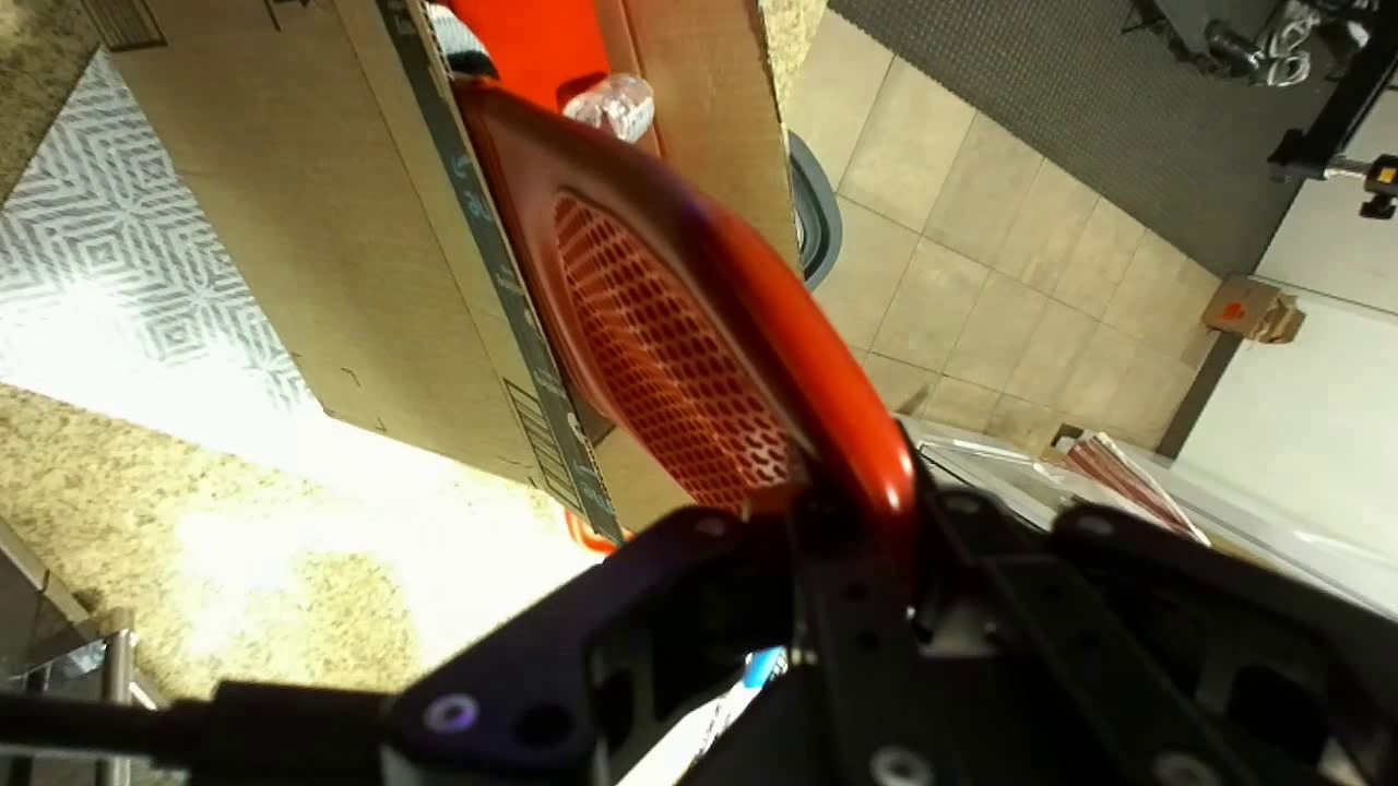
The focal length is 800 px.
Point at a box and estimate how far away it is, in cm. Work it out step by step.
Pixel: (1254, 312)
Endpoints: (1246, 337), (1264, 283)
Size in pixels = √((1264 − 1246)² + (337 − 283)²) = 57 px
Real size ≈ 22.1 cm
Distance = focal length × real size ÷ size in pixels = 800 × 22.1 ÷ 57 = 310.2 cm
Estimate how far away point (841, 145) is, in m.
1.863
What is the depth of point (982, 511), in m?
0.127
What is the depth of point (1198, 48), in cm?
229.1
